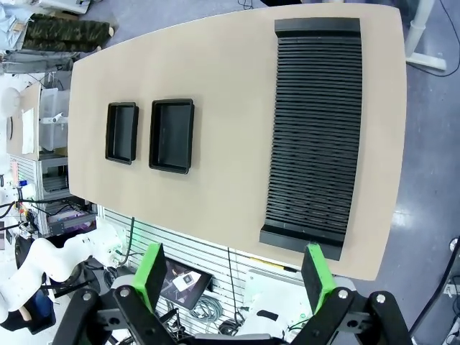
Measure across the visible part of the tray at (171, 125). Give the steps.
True span ≈ 18.9 cm
Edge pixels: (169, 171), (173, 99)
Apparent span = √((173 − 169)² + (171 − 99)²) = 72 px
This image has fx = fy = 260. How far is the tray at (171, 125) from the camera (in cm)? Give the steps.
Distance = focal length × true span / apparent span = 260 × 18.9 / 72 = 68.2 cm
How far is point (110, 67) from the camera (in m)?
0.787
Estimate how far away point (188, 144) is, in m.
0.638
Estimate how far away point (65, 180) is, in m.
2.242
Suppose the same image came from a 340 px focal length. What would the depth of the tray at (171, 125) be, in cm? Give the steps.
Distance = focal length × true span / apparent span = 340 × 18.9 / 72 = 89.2 cm
